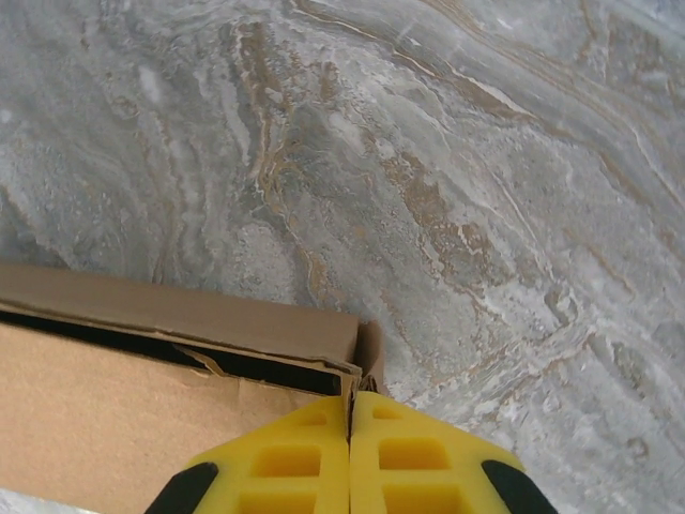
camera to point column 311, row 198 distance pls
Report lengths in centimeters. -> 30.5
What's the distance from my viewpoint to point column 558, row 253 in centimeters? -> 29.5
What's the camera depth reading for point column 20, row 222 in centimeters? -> 30.8
